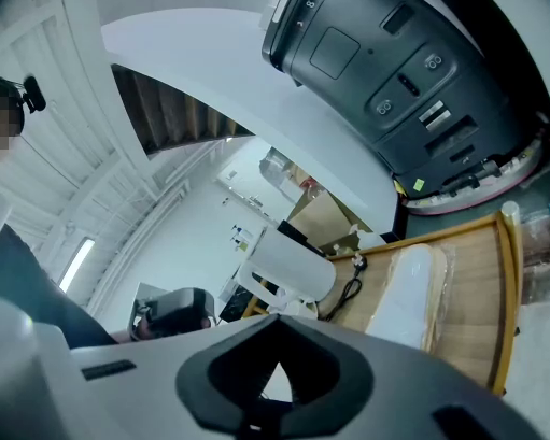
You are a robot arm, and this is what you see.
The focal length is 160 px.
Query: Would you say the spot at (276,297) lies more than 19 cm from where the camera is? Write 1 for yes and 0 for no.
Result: 1
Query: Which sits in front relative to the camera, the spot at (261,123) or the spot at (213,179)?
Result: It's the spot at (261,123).
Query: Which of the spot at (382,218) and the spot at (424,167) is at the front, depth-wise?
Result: It looks like the spot at (424,167) is nearer.
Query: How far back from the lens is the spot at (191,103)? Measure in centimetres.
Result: I'd say 162.5 cm.
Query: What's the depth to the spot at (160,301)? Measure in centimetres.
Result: Depth: 15.7 cm.
